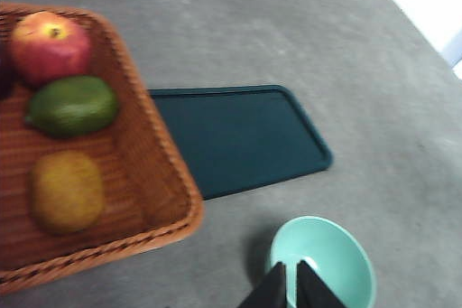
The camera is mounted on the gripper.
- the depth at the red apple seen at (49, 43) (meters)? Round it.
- 0.39 m
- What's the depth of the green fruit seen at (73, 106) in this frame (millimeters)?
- 385 mm
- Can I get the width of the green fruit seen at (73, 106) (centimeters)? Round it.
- 5 cm
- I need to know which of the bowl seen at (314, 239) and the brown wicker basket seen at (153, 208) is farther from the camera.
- the bowl
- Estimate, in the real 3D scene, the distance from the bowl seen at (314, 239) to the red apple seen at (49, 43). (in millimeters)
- 332 mm
